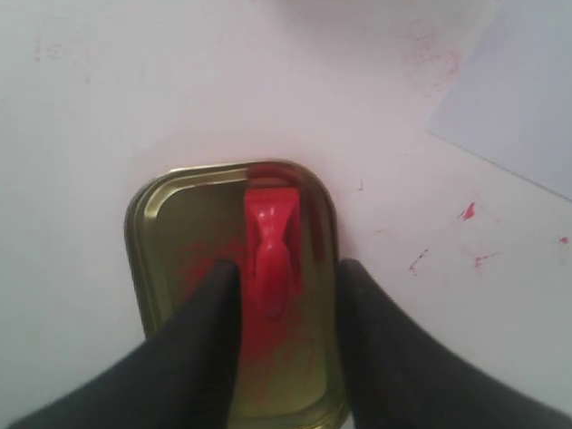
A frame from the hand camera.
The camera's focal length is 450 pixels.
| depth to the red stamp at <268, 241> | 16cm |
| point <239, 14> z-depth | 18cm |
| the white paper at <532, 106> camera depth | 19cm |
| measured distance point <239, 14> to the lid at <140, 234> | 10cm |
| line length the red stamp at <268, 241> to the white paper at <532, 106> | 12cm |
